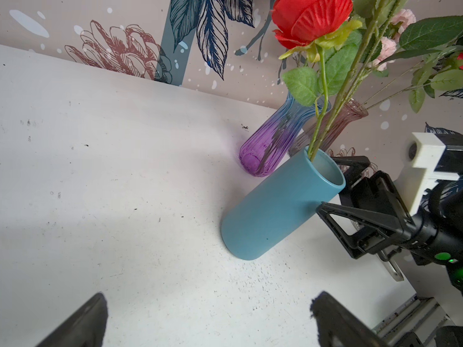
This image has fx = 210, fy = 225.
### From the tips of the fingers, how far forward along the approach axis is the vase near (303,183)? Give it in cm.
18.0cm along the approach axis.

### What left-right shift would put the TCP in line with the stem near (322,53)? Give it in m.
That's 0.127m right.

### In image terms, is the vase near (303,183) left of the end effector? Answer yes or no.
No.

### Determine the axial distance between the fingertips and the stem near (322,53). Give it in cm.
Something like 20.2cm.

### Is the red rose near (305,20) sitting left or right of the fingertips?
The red rose near (305,20)? right.

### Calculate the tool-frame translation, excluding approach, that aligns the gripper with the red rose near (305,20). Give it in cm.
Move 10.2cm right and 13.0cm up.

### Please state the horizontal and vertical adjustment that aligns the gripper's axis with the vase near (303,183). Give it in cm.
You'd move 12.4cm right and 3.6cm down.

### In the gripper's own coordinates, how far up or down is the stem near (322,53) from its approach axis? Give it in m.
Move the gripper 0.102m up.

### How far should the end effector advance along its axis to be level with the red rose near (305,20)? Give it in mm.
Around 201mm to go.

